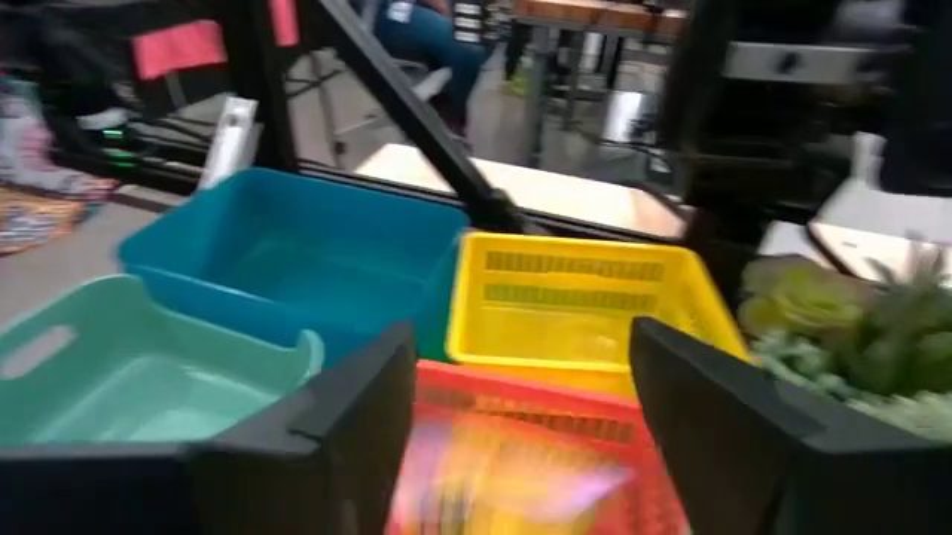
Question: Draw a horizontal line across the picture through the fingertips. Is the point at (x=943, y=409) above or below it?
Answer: below

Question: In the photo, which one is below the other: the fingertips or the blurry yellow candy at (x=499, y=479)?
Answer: the blurry yellow candy at (x=499, y=479)

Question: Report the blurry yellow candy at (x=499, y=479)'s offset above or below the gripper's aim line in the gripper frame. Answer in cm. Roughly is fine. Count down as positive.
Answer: 11

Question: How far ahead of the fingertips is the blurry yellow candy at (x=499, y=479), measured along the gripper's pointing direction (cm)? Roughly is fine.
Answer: 7

